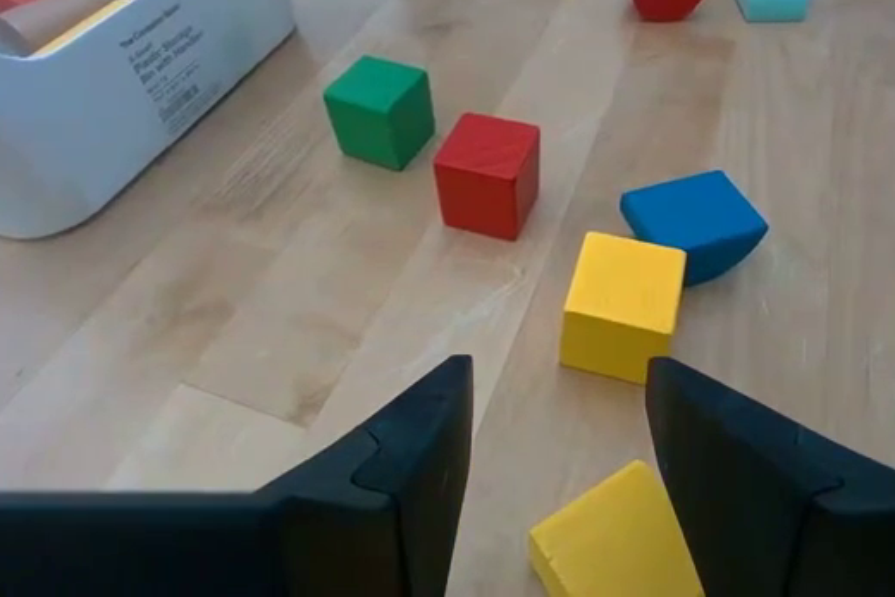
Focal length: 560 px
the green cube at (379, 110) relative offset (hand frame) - 0.058 m to the left, 0.048 m up, 0.120 m forward.
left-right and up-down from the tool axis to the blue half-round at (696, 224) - 0.050 m to the right, 0.015 m up.
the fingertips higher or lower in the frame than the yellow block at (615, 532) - Higher.
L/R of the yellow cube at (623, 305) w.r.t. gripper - Right.
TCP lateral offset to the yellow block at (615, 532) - 0.012 m to the right.
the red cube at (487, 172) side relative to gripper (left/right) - Left.
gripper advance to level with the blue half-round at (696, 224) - 0.078 m.
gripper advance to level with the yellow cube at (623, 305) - 0.043 m.
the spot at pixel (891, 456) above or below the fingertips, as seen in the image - Below.
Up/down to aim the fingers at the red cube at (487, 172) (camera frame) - Up.
